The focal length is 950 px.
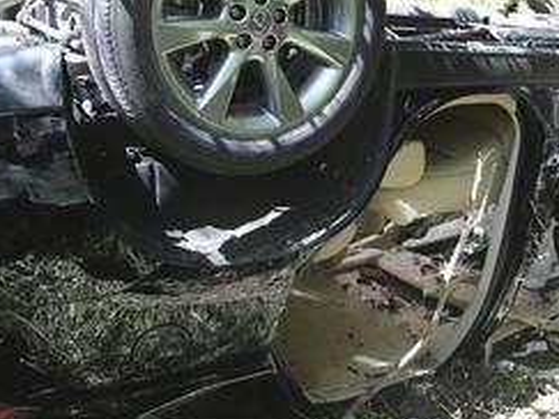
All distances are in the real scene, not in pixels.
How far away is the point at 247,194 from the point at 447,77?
2.26 ft

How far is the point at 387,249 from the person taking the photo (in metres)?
3.69

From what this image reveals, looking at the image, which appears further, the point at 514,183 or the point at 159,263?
the point at 514,183

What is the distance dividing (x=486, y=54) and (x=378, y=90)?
421mm

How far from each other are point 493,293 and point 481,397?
46cm

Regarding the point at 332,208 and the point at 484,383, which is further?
the point at 484,383

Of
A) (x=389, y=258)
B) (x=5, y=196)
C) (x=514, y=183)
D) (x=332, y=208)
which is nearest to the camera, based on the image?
(x=5, y=196)

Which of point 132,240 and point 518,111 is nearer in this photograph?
point 132,240

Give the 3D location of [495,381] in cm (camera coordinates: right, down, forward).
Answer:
(81, 64, 356)

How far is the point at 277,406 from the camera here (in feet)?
9.79

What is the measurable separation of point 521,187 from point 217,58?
1.23m

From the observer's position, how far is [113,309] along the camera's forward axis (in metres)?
2.48

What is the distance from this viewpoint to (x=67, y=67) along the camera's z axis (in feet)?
7.84

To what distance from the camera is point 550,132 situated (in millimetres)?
3080

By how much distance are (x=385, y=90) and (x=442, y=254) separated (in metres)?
1.10

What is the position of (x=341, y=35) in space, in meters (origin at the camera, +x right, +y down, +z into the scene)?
(0.17, -0.46, 2.50)

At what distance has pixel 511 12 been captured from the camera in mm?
4110

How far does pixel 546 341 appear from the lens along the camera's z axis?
3796 mm

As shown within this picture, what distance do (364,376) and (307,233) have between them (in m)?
0.92

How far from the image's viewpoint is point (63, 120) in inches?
87.7

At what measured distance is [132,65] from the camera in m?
2.21

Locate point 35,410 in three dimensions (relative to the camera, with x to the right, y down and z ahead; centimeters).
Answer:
(-63, 52, 255)

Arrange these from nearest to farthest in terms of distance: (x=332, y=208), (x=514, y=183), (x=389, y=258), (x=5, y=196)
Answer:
(x=5, y=196), (x=332, y=208), (x=514, y=183), (x=389, y=258)
